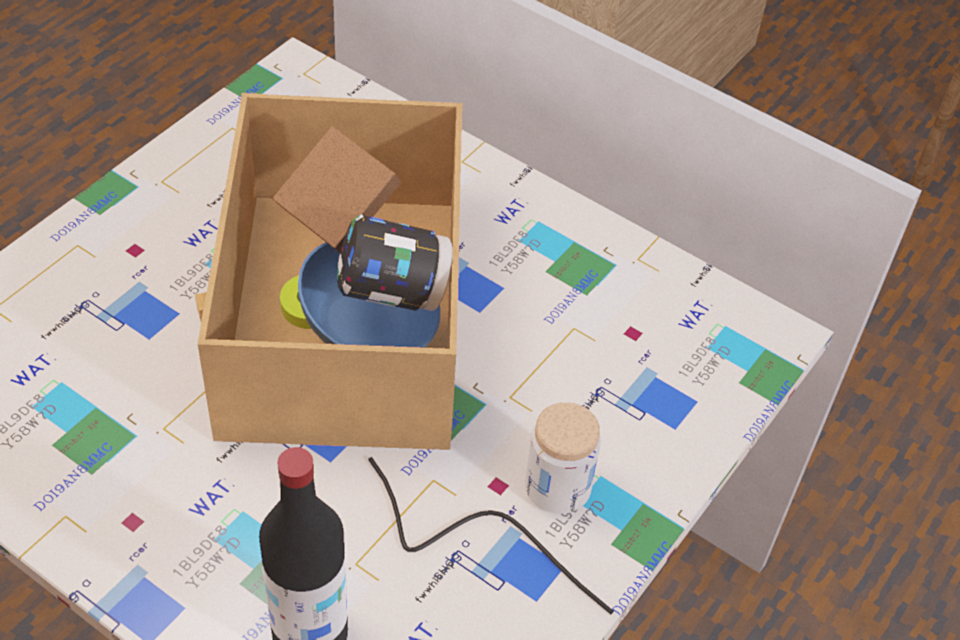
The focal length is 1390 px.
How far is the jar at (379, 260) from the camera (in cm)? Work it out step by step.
Physical span ≈ 12.0 cm
Edge pixels: (340, 253), (449, 275)
Span in the image = √((449 − 340)² + (275 − 253)²) = 111 px
Depth = focal length × physical span / span in the image = 1390 × 12.0 / 111 = 150.3 cm
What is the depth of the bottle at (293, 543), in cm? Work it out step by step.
Physical span ≈ 7.3 cm
Edge pixels: (260, 545), (344, 542)
Span in the image = √((344 − 260)² + (545 − 542)²) = 84 px
Depth = focal length × physical span / span in the image = 1390 × 7.3 / 84 = 120.8 cm
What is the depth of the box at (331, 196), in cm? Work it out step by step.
Physical span ≈ 10.5 cm
Edge pixels: (307, 226), (367, 153)
Span in the image = √((367 − 307)² + (226 − 153)²) = 94 px
Depth = focal length × physical span / span in the image = 1390 × 10.5 / 94 = 155.3 cm
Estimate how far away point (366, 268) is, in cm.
145.2
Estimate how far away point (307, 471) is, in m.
1.15
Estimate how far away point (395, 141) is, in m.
1.68
